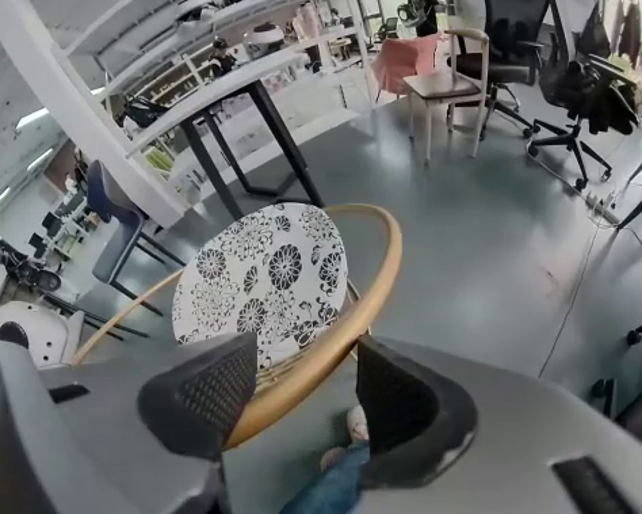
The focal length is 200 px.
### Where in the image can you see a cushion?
column 266, row 271

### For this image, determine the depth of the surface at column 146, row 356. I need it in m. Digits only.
0.906

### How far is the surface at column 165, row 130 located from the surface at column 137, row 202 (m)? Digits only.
1.193

